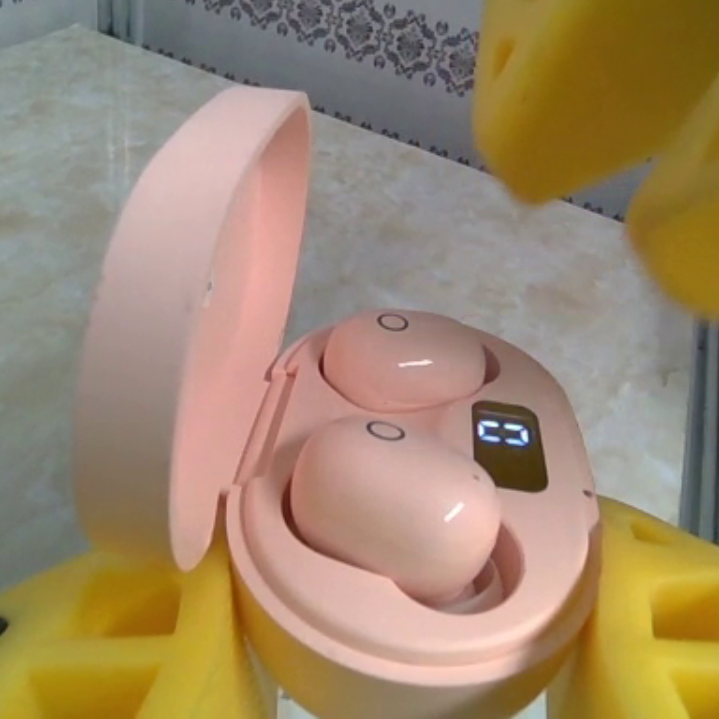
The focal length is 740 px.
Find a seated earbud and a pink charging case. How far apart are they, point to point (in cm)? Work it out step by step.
Seated earbud: pixel (392, 362), depth: about 9.5 cm
Pink charging case: pixel (334, 645), depth: about 6.4 cm
Offset in the image plane: about 2.1 cm
Depth offset = 9.5 - 6.4 = 3.1 cm
Straight-line distance = sqrt(offset in the image plane^2 + depth offset^2) = sqrt(2.1^2 + 3.1^2) = 3.7 cm
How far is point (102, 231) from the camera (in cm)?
52.5
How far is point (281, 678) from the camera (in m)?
0.068
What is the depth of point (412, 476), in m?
0.070
